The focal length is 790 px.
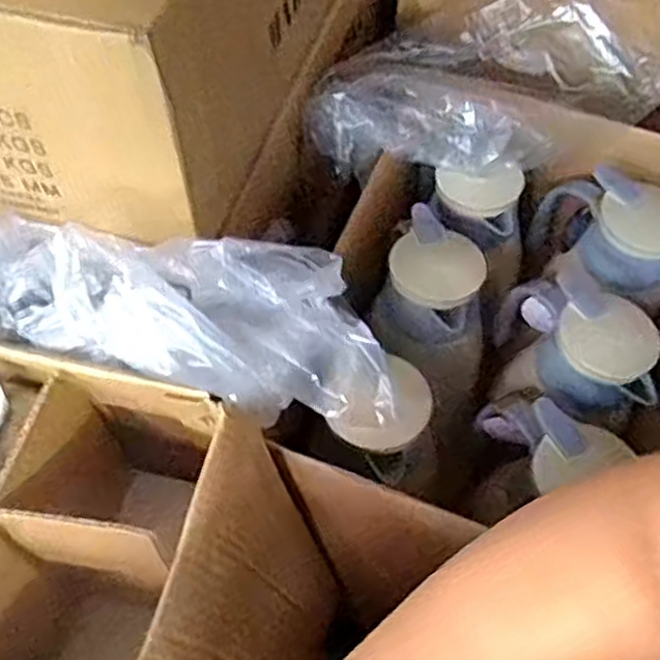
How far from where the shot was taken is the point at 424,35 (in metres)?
0.820

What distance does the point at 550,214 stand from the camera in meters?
0.852

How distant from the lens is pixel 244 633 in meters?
0.510

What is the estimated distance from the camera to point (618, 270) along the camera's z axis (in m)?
0.756

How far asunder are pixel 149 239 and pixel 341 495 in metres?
0.234

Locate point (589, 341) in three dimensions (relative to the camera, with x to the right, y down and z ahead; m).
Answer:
(0.219, 0.009, 0.656)

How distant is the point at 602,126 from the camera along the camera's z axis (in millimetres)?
803

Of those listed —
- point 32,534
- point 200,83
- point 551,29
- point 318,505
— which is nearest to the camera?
point 32,534

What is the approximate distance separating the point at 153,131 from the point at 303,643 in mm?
379

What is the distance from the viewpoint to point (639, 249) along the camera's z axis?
0.735 m

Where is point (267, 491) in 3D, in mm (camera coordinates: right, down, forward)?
(-42, 111, 549)

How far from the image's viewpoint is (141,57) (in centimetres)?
44.9

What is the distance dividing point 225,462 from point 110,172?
212 millimetres

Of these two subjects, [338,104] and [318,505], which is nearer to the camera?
[318,505]

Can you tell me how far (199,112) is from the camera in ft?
1.750

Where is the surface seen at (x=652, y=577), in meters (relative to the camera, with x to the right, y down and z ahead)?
(0.120, 0.092, 0.292)

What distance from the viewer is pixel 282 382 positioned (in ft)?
1.843

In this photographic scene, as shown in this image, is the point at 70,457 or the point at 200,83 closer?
the point at 200,83

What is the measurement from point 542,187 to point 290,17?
1.184 ft

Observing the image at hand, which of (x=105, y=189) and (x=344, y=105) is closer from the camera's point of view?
(x=105, y=189)

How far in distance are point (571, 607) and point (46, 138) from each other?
426mm

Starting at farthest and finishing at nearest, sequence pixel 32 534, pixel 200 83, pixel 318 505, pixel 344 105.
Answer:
pixel 344 105, pixel 318 505, pixel 200 83, pixel 32 534

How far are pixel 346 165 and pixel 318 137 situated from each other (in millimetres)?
36
